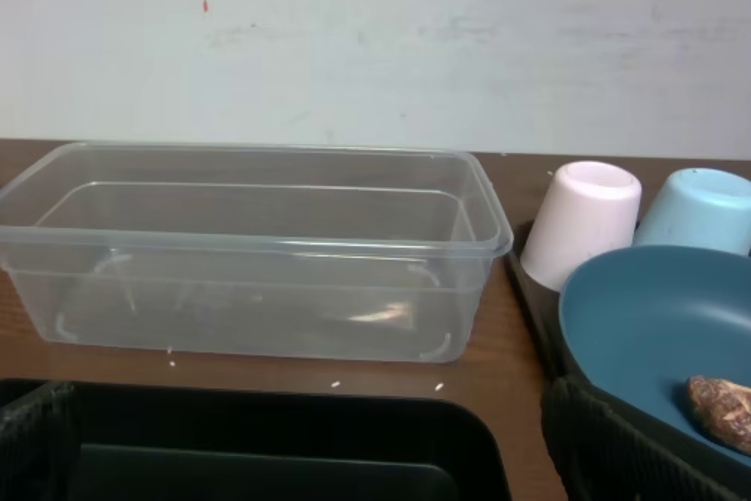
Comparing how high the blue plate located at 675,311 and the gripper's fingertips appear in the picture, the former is higher.
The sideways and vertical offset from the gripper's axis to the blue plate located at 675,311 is 24 centimetres to the right and 12 centimetres down.
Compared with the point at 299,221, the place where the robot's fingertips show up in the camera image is lower.
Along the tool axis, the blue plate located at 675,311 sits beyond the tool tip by 20 centimetres.
